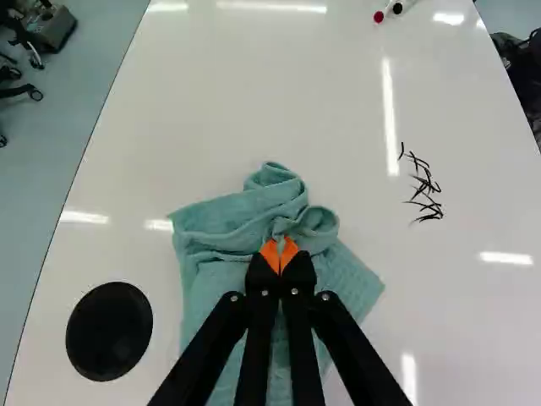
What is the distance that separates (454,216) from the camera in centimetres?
22.7

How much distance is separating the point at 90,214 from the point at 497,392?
1.510ft

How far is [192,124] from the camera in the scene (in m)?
0.266

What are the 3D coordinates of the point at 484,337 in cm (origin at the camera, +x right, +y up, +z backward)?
(20.2, -12.4, -19.0)

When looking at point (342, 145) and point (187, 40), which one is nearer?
point (342, 145)

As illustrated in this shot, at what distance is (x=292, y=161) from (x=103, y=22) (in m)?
2.360

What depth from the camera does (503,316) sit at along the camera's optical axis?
0.196m

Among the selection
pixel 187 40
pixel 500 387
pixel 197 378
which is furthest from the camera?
pixel 187 40

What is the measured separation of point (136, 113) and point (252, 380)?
33.5cm

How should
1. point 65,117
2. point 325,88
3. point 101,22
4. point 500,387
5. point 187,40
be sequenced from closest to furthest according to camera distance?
point 500,387 → point 325,88 → point 187,40 → point 65,117 → point 101,22

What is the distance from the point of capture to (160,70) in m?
0.297

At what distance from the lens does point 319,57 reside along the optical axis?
0.302 m

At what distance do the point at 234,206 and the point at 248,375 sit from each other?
0.152m

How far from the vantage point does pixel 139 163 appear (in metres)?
0.250

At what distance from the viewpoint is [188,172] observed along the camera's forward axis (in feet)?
0.805

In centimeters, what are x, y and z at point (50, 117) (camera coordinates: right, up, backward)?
(-145.5, 59.7, -122.4)

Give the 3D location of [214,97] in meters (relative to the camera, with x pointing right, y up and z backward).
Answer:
(-0.090, 0.159, -0.280)

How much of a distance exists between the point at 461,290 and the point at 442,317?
0.035 metres

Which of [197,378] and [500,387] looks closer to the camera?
[197,378]

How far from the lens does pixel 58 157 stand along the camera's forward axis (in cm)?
113.5

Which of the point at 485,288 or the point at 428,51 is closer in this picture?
the point at 485,288

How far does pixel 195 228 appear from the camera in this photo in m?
0.207

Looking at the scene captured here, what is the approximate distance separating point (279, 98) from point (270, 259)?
0.229 metres
